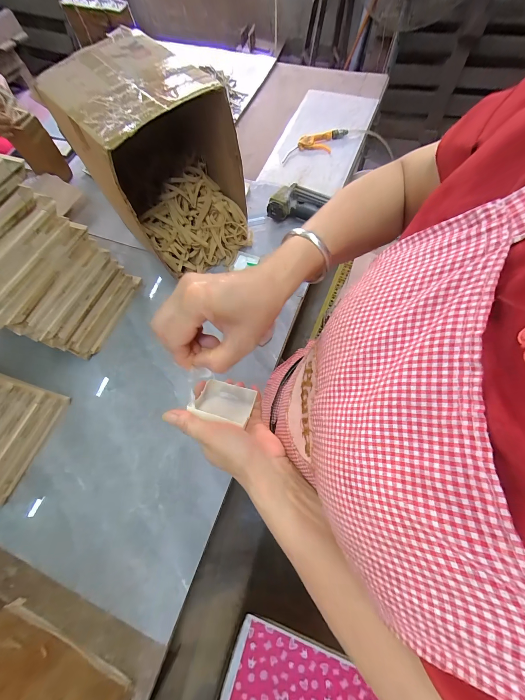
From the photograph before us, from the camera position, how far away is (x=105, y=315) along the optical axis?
683 mm

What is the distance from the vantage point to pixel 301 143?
37.15 inches

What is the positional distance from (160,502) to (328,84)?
1.65 m

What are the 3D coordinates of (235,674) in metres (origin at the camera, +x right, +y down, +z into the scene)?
(-0.066, 0.807, 0.650)

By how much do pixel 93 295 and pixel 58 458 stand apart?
393 millimetres

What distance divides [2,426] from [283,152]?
3.829 ft

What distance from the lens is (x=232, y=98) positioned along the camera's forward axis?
1.07m

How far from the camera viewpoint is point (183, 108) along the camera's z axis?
45.7 cm

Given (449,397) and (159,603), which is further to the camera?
(159,603)

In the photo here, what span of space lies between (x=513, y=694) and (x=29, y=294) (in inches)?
28.09

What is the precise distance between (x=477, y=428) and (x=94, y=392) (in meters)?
0.77

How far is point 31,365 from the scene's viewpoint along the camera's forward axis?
26.40 inches

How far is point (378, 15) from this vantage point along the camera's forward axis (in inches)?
64.11

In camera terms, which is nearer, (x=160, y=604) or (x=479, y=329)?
(x=479, y=329)

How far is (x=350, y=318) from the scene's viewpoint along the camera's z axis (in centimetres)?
19.7

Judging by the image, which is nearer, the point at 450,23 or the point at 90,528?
the point at 90,528

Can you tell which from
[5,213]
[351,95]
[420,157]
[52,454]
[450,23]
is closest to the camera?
[420,157]

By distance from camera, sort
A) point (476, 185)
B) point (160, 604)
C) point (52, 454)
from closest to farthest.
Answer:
point (476, 185) < point (160, 604) < point (52, 454)

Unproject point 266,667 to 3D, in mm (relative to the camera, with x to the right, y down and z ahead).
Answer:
(10, 793, 654)

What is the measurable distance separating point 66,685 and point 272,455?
0.56 m

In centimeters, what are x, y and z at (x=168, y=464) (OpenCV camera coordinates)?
(-21.4, 26.0, 59.4)

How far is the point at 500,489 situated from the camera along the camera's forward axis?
105mm

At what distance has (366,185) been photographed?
0.29m
